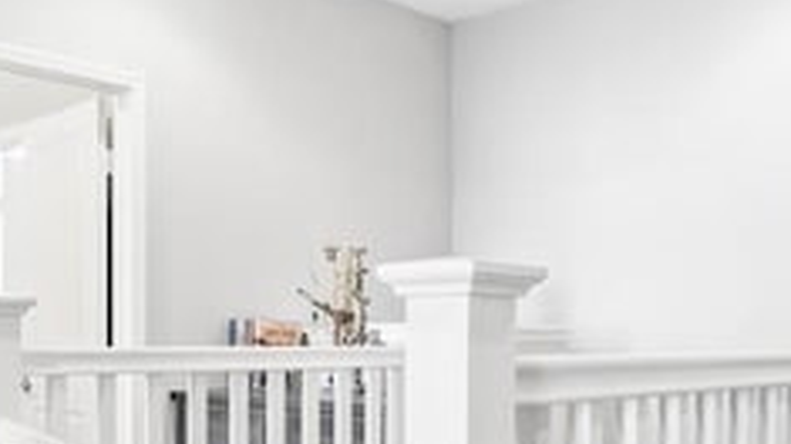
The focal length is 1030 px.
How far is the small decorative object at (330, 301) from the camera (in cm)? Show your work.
Opposite edges: (334, 243), (334, 345)
True size ~ 38.6 cm
Apparent size = 345 - 243 = 102 px
Depth = focal length * true size / apparent size = 1030 * 38.6 / 102 = 389.8 cm
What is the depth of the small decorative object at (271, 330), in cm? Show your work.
Opposite edges: (226, 331), (305, 334)
True size ~ 30.0 cm
Apparent size = sqrt((305 - 226)**2 + (334 - 331)**2) = 79 px
Depth = focal length * true size / apparent size = 1030 * 30.0 / 79 = 391.1 cm
